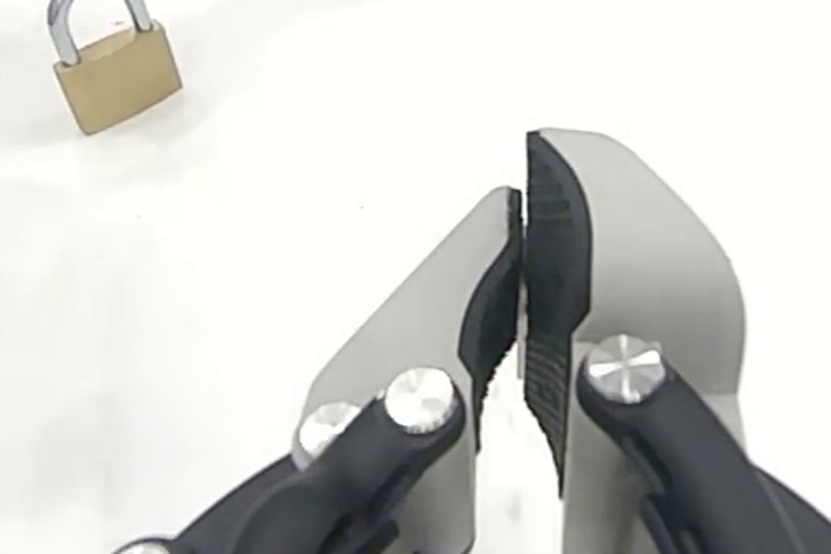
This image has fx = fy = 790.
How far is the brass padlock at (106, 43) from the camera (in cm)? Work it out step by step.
Actual span ≈ 4.3 cm
Edge pixels: (54, 67), (154, 22)
Apparent span = √((154 − 54)² + (67 − 22)²) = 110 px
Depth = focal length × actual span ÷ apparent span = 790 × 4.3 ÷ 110 = 30.9 cm
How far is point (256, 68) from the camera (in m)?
0.35
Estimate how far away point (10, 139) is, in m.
0.32
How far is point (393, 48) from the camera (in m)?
0.36
